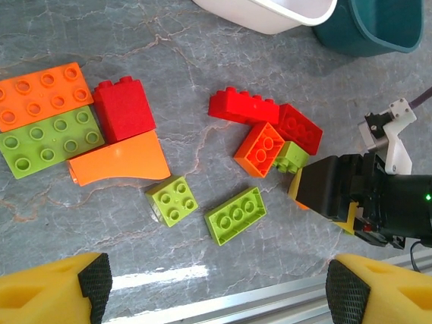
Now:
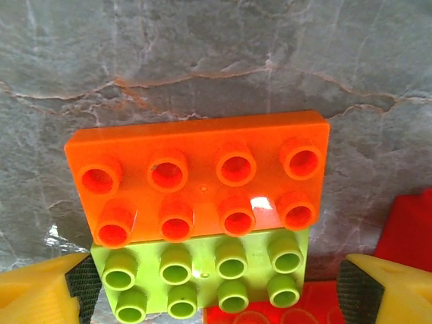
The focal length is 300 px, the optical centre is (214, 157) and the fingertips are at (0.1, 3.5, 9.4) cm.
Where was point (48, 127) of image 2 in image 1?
out of view
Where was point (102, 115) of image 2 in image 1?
out of view
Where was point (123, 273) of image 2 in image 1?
[13, 138]
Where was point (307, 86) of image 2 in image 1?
[66, 57]
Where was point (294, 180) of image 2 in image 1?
[71, 79]
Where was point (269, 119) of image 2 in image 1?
[55, 67]
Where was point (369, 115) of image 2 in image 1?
[95, 64]
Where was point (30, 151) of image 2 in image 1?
out of view
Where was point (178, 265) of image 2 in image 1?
[37, 128]
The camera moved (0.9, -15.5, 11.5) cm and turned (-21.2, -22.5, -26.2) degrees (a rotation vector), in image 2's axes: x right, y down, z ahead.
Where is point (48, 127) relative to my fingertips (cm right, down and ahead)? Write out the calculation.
Match in image 1: out of view, so can't triangulate
Estimated depth ~ 7.6 cm
Right of the camera = (x - centre x) * depth / focal length = (48 - 214) * 7.6 / 300 = -4.2 cm
Down from the camera = (y - centre y) * depth / focal length = (127 - 157) * 7.6 / 300 = -0.8 cm
From the fingertips = (right, down, depth) - fingertips = (-4.2, -0.8, 7.6) - (0.1, 3.5, 9.4) = (-4.3, -4.3, -1.8) cm
Between the fingers? no
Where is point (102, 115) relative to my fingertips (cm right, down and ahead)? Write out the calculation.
Match in image 1: out of view, so can't triangulate
Estimated depth ~ 7.6 cm
Right of the camera = (x - centre x) * depth / focal length = (102 - 214) * 7.6 / 300 = -2.8 cm
Down from the camera = (y - centre y) * depth / focal length = (115 - 157) * 7.6 / 300 = -1.1 cm
From the fingertips = (right, down, depth) - fingertips = (-2.8, -1.1, 7.6) - (0.1, 3.5, 9.4) = (-2.9, -4.6, -1.8) cm
Between the fingers? no
